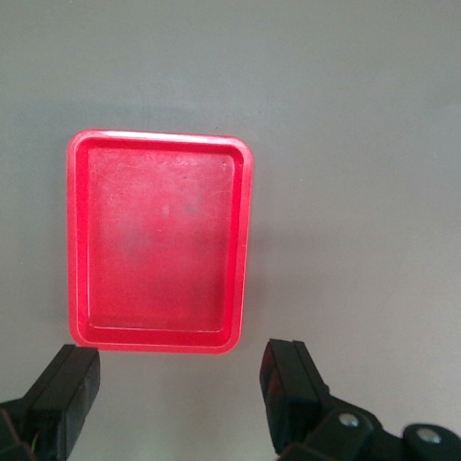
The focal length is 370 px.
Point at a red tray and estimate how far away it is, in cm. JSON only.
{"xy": [158, 202], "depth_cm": 56.8}
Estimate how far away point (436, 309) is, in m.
0.613
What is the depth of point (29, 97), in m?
0.537
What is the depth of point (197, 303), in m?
0.595
